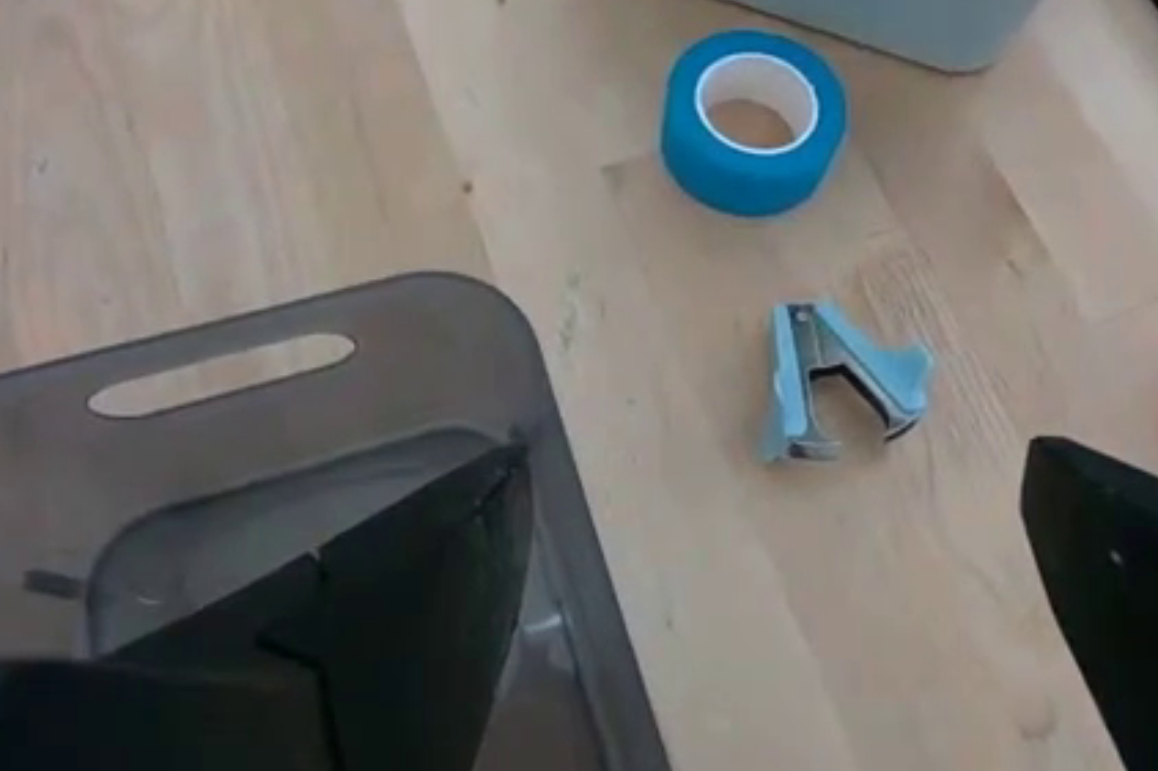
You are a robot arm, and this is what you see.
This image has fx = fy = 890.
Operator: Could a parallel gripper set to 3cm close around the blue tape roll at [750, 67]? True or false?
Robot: False.
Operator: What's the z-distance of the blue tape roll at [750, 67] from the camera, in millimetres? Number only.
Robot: 312
